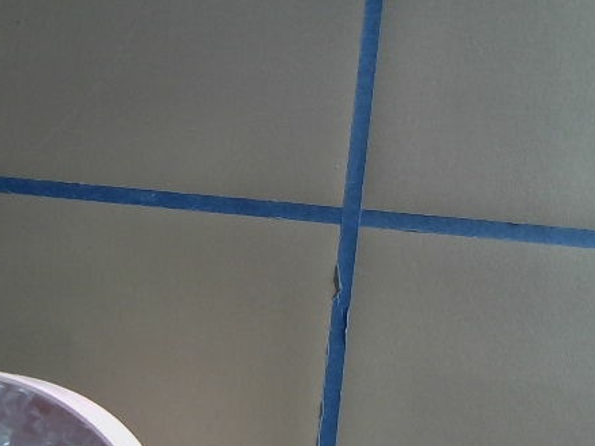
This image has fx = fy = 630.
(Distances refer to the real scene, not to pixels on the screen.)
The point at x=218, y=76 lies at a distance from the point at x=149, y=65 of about 1.7 inches.
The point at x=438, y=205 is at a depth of 14.2 inches.
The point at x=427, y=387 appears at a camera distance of 13.8 inches.
